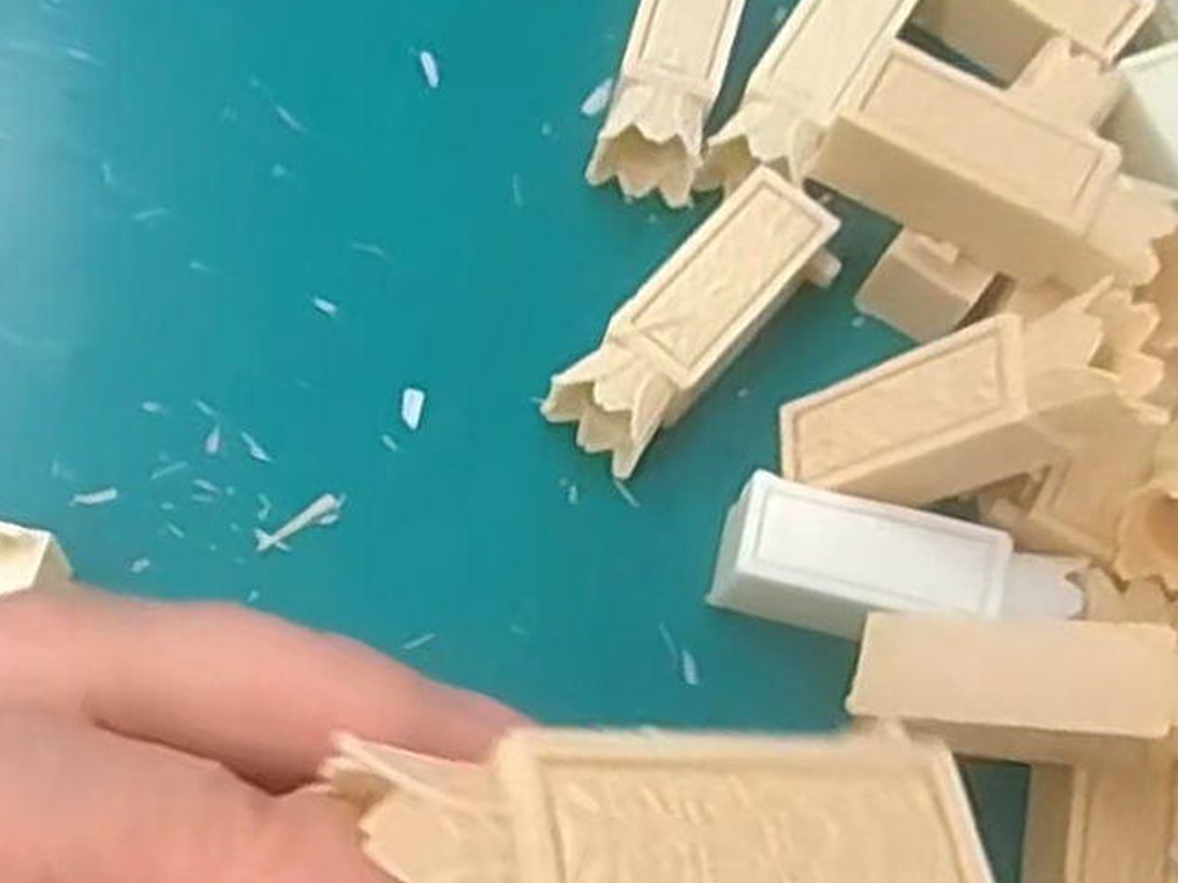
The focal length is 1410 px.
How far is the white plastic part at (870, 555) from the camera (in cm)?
25.5
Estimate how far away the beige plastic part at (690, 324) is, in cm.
27.0
